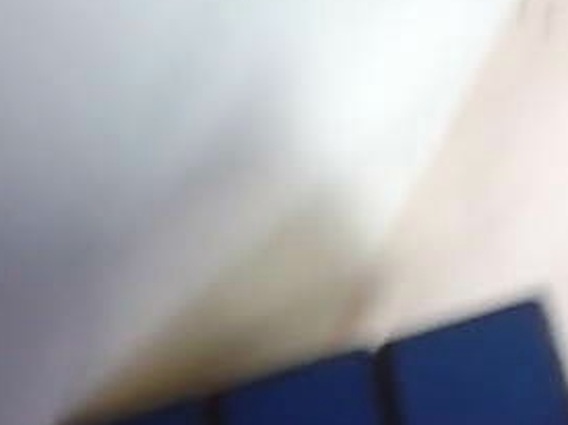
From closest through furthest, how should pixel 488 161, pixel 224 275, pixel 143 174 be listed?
pixel 143 174 → pixel 224 275 → pixel 488 161

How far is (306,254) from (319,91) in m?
0.028

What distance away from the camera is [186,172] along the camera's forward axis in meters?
0.096

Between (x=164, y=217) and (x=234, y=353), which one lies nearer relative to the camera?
(x=164, y=217)

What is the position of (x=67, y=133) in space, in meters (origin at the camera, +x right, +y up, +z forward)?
(-0.018, 0.007, 0.082)

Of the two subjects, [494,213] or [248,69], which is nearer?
[248,69]

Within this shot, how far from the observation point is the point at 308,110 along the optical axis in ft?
0.336

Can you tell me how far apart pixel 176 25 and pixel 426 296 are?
0.292 feet

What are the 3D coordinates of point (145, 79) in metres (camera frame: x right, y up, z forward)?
(-0.012, 0.012, 0.084)

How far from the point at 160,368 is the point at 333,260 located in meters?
0.027

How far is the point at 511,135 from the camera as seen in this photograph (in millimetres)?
141

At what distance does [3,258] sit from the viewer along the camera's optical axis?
87 millimetres

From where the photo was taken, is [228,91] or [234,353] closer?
[228,91]

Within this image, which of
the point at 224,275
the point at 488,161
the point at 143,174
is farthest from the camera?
the point at 488,161

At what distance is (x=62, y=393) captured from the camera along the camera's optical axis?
10.6cm

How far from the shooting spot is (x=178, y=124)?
0.090 m

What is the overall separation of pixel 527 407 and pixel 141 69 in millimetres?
55

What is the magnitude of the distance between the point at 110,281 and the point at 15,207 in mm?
18

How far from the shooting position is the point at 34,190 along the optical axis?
84 mm

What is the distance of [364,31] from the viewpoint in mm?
100

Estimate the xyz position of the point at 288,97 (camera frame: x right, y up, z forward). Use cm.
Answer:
(0.0, 1.2, 9.8)

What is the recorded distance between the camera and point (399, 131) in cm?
11.8
